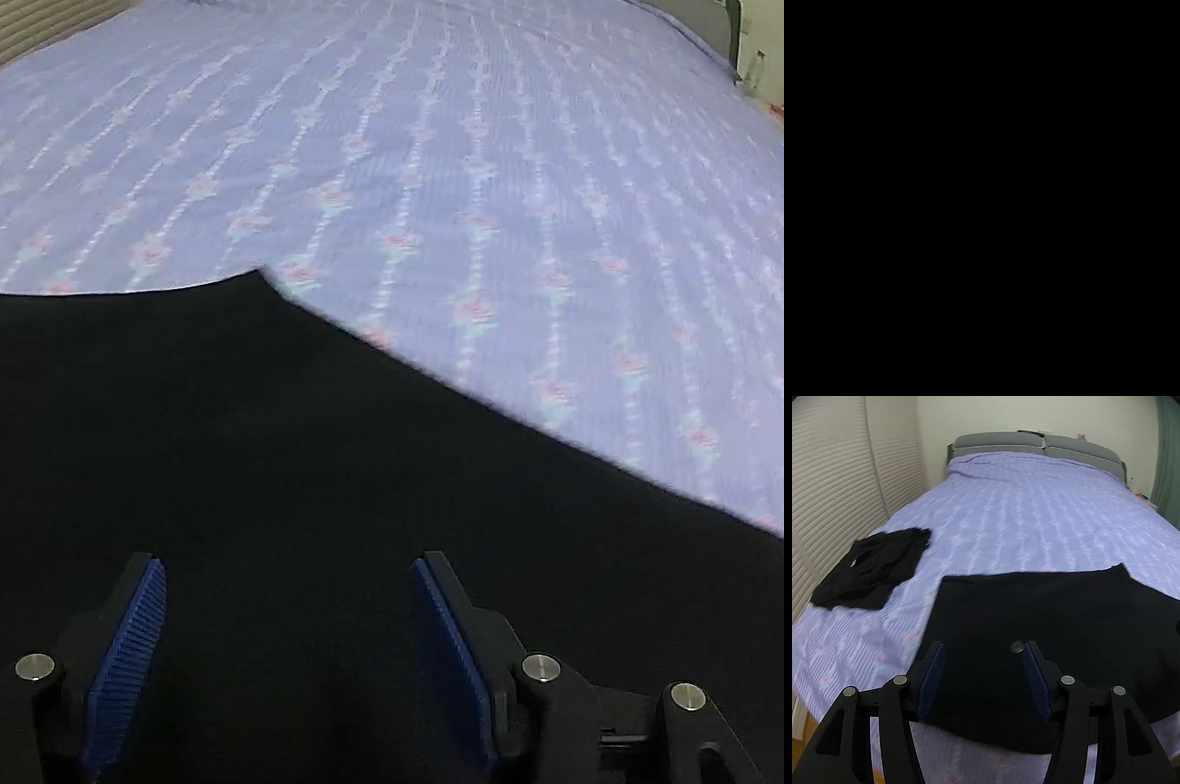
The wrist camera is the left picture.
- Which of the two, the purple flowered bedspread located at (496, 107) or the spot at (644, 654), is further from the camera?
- the purple flowered bedspread located at (496, 107)
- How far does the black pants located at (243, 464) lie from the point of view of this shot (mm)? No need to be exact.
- 200 mm
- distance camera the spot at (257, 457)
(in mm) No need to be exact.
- 203 mm
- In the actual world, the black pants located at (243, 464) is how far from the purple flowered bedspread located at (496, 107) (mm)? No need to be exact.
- 447 mm
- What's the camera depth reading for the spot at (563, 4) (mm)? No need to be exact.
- 1018 mm
